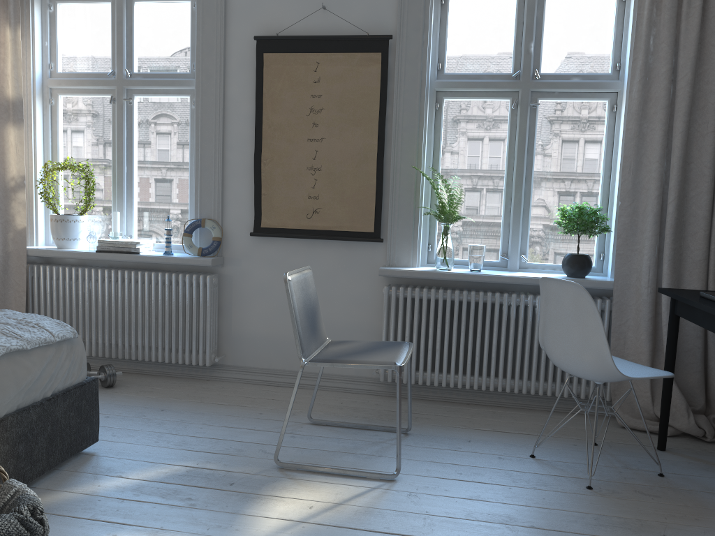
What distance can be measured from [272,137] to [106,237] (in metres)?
1.32

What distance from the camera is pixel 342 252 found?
360 centimetres

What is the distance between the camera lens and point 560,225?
331 cm

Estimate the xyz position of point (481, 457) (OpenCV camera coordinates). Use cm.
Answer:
(55, 79, 273)

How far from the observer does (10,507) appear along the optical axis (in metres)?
1.56

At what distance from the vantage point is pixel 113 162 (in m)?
3.89

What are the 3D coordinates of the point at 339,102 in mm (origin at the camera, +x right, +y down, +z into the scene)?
(-100, -989, 3469)

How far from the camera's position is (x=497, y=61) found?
11.3ft

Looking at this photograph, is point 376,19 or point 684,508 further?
point 376,19

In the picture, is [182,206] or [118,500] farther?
[182,206]

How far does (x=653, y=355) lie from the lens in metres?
3.13

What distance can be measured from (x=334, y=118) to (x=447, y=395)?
170 cm

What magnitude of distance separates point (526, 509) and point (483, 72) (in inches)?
92.1

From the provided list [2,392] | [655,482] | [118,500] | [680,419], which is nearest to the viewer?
[2,392]

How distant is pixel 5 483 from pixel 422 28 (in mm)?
2875

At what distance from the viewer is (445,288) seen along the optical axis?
3516mm

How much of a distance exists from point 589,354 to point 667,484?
65cm

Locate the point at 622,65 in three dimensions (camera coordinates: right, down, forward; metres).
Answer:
(1.41, -1.14, 3.30)

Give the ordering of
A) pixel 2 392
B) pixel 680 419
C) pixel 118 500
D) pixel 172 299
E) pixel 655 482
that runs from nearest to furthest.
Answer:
pixel 2 392 → pixel 118 500 → pixel 655 482 → pixel 680 419 → pixel 172 299

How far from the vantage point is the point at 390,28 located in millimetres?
3419

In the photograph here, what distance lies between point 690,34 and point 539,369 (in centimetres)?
181

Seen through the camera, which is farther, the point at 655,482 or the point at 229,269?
the point at 229,269

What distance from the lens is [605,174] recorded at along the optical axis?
11.1 ft
